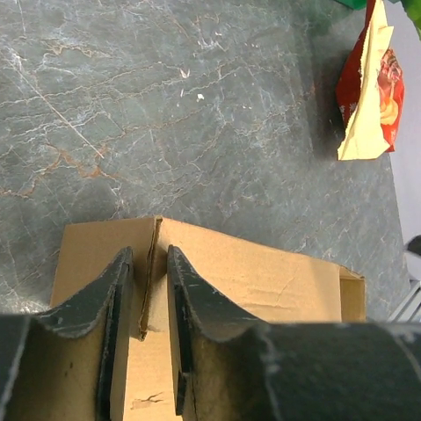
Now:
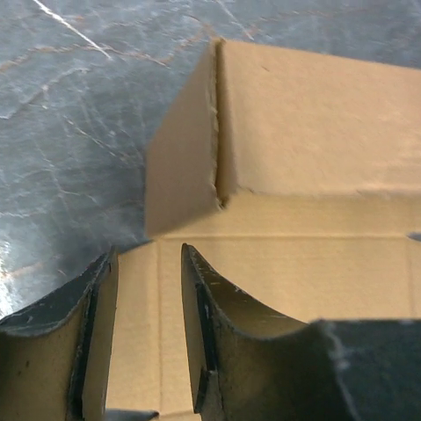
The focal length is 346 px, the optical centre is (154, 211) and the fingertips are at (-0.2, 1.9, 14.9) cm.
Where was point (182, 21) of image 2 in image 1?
[39, 150]
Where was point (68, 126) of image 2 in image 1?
out of view
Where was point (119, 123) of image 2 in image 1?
out of view
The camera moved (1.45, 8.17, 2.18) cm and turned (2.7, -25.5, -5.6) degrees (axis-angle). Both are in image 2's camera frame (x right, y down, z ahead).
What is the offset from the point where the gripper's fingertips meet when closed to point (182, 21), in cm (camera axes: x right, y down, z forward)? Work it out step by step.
In image 1: (39, 150)
Lens distortion: small
With the camera's turn undone = (39, 150) rotated by (-2.7, 25.5, 5.6) degrees = (203, 166)
Disparity in y = 166 − 21 = 145 px
Pixels from centre = 166 − 211 = -45 px
Depth = (focal length × move down − pixels from centre × move ahead) / disparity = (346 × 8.17 − (-45) × 2.18) / 145 = (2826.82 − (-98.1)) / 145 = 2924.92 / 145 = 20.2 cm
Right of the camera = (x − centre x) × depth / focal length = (182 − 154) × 20.2 / 346 = 1.6 cm
Down from the camera = (y − centre y) × depth / focal length = (21 − 211) × 20.2 / 346 = -11.1 cm
Offset = (right, down, depth) − fingertips = (1.6, -11.1, 20.2) − (-0.2, 1.9, 14.9) = (1.8, -13.0, 5.3) cm
Between the fingers? no
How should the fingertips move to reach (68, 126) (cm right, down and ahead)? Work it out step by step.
In image 1: out of view, so can't triangulate
Estimated depth ≈ 17.8 cm
Right of the camera = (x − centre x) × depth / focal length = (68 − 154) × 17.8 / 346 = -4.4 cm
Down from the camera = (y − centre y) × depth / focal length = (126 − 211) × 17.8 / 346 = -4.4 cm
Offset = (right, down, depth) − fingertips = (-4.4, -4.4, 17.8) − (-0.2, 1.9, 14.9) = (-4.2, -6.3, 2.9) cm
Between the fingers? no
